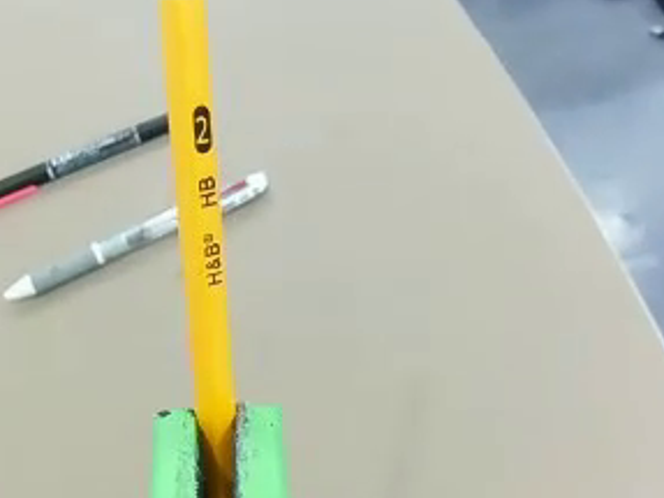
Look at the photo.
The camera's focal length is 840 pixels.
What's the z-distance of pixel (x=264, y=304) from the camera?

about 38.1 centimetres

Estimate the real-world distance between pixel (x=130, y=385) and pixel (x=544, y=35).

about 155.7 centimetres

Which of pixel (x=290, y=260) and pixel (x=544, y=35) is the camera farther from?

pixel (x=544, y=35)

Work out how far pixel (x=130, y=385) is from the camera's viewpoint.

about 36.5 centimetres

Report the point-to-point distance between pixel (x=290, y=260) and pixel (x=637, y=390).

about 16.8 centimetres

Pixel (x=463, y=49) or pixel (x=255, y=374): which one is nearer the camera?

pixel (x=255, y=374)

In this picture, how far from the camera is pixel (x=637, y=390)?

about 33.3 centimetres

